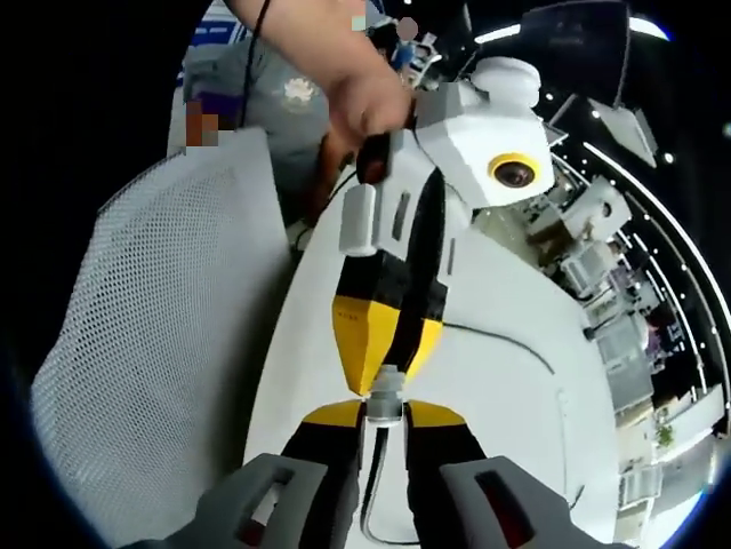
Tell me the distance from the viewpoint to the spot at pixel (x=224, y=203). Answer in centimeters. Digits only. 19.2
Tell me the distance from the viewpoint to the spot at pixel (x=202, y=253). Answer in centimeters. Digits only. 17.7
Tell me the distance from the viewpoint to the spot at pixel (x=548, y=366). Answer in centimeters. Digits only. 42.7
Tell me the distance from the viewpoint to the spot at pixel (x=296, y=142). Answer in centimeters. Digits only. 58.2
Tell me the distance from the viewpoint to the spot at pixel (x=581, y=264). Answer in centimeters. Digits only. 207.1
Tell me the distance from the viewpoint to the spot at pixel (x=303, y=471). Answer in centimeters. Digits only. 4.8
